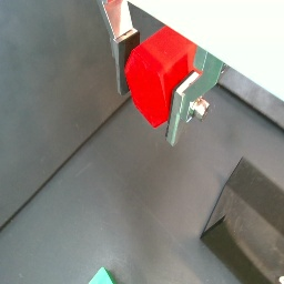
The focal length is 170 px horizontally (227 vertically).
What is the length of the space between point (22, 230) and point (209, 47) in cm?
28.0

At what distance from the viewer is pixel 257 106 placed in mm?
329

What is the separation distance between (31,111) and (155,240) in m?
0.22

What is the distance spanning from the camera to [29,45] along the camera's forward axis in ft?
0.78

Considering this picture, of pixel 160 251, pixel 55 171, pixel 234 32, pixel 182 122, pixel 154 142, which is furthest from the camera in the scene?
pixel 154 142

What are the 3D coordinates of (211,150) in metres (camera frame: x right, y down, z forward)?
(0.126, 0.009, 0.301)

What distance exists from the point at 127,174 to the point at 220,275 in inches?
6.44

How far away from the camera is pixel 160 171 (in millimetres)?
282

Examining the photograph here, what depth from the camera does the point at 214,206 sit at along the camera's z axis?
0.26 metres

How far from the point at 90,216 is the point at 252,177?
0.782 feet

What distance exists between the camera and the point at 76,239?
0.775ft

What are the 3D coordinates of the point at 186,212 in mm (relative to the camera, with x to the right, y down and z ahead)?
(71, 77, 256)

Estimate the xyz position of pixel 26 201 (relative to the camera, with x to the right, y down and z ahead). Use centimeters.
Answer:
(-16.2, 6.3, 24.8)

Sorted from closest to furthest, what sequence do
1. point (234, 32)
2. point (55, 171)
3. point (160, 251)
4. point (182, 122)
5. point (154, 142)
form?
point (234, 32), point (182, 122), point (160, 251), point (55, 171), point (154, 142)

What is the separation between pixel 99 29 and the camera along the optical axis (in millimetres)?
292

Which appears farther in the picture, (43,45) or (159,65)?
(43,45)

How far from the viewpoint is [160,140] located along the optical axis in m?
0.31

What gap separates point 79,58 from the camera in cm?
27.6

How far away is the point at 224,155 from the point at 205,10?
0.27m

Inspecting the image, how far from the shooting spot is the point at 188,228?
24.6 centimetres

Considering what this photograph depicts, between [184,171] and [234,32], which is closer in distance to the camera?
[234,32]

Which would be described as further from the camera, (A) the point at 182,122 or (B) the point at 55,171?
(B) the point at 55,171

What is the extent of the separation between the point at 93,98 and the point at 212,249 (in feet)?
0.81
